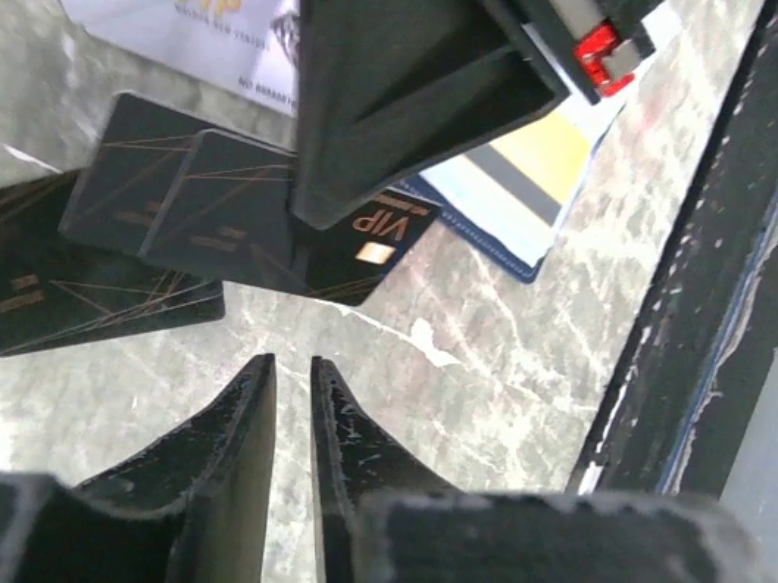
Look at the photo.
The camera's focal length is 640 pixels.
L/R of the black VIP card at 227,234 w.r.t. gripper: left
end effector approach distance the black VIP card at 227,234: 5.5 centimeters
